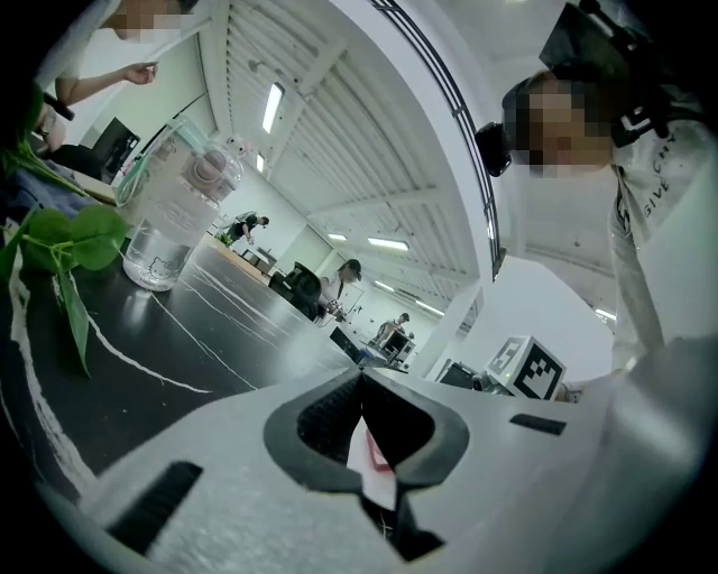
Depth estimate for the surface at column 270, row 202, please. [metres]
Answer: 4.867 m
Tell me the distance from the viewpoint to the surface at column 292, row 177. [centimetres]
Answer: 391.7 cm
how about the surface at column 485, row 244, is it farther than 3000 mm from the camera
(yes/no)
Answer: No
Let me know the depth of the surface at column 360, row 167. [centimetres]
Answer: 238.1 cm
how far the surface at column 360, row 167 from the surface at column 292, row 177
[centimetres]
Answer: 259.5 cm
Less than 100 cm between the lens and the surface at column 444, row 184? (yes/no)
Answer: No
